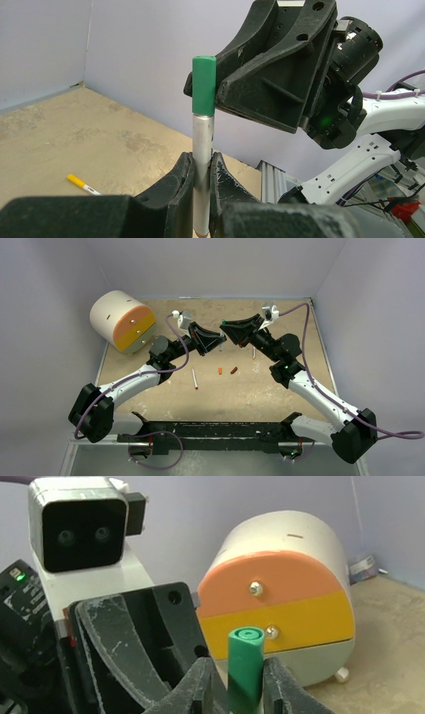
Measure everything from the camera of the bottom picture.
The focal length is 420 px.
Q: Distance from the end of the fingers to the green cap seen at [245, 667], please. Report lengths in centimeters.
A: 1.4
